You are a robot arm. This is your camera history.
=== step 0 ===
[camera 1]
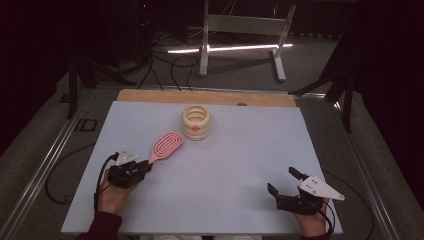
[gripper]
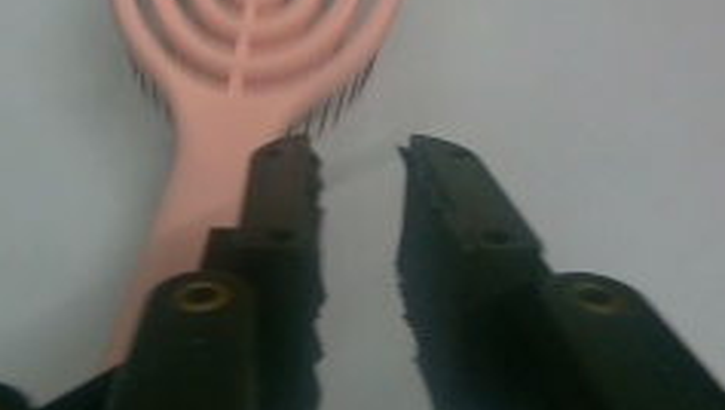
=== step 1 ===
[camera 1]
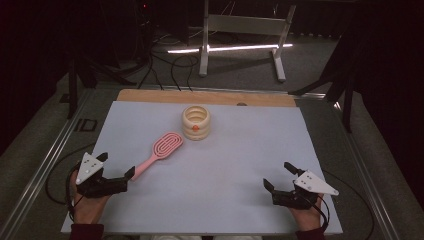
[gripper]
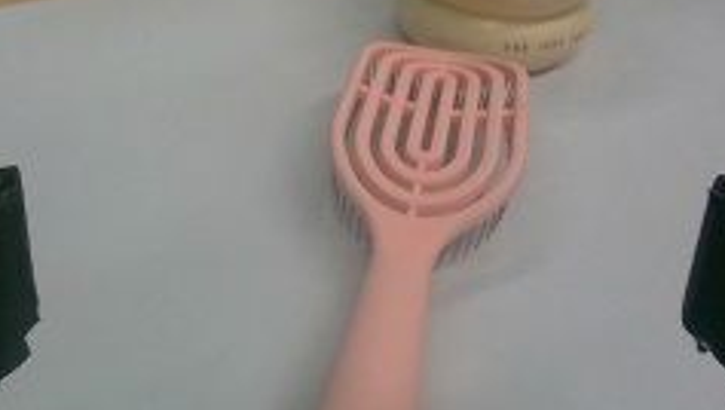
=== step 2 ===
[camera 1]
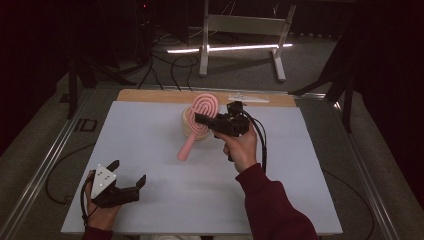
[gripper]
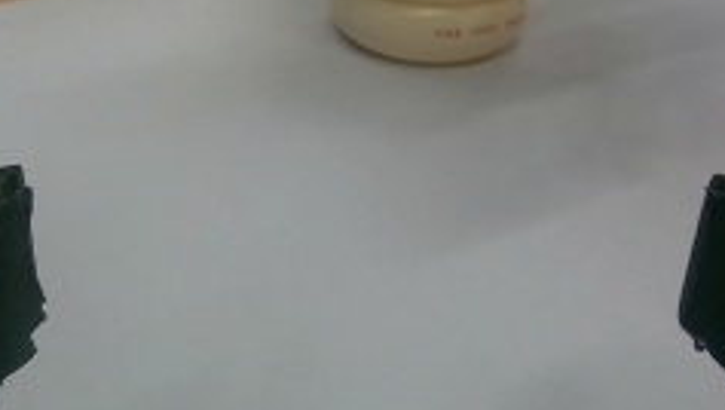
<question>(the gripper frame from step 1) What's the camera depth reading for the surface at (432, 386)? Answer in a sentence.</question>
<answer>The estimated depth of the surface at (432, 386) from the camera is 21.7 cm.</answer>
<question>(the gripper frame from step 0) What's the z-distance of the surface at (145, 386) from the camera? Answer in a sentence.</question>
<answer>In camera coordinates, the surface at (145, 386) has a depth of 6.0 cm.</answer>
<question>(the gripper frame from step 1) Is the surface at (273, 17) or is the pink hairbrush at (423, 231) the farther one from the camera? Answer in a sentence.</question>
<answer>As for the surface at (273, 17) and the pink hairbrush at (423, 231), the farther away is the surface at (273, 17).</answer>
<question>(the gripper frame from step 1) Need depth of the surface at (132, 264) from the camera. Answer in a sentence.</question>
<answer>Looking through the camera, the surface at (132, 264) is about 24.1 cm away.</answer>
